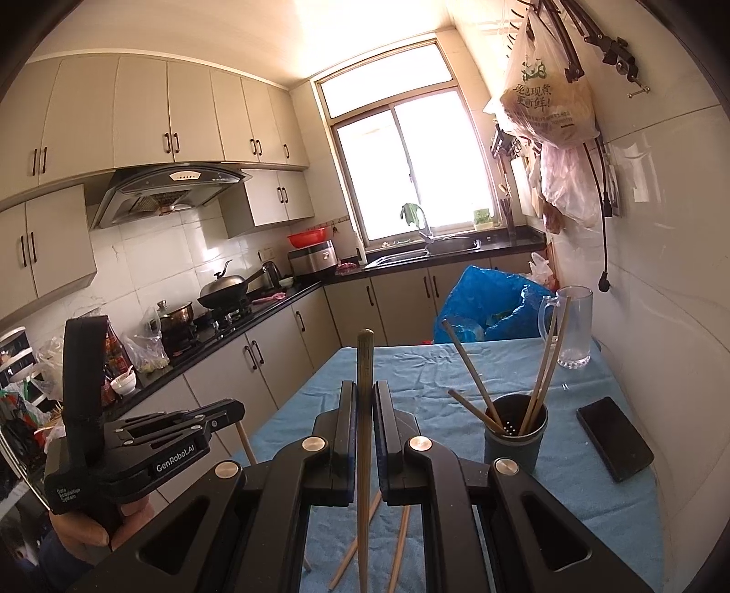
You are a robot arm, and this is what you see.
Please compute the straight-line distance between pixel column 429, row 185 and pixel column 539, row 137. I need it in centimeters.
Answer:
~161.0 cm.
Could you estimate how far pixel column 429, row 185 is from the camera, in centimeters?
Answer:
~194.6 cm.
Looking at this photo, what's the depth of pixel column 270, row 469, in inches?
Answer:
~2.6 in.
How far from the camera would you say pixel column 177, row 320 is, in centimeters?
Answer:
~108.0 cm.
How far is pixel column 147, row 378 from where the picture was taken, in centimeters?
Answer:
~84.6 cm.
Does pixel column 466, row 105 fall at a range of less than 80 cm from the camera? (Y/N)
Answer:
N.
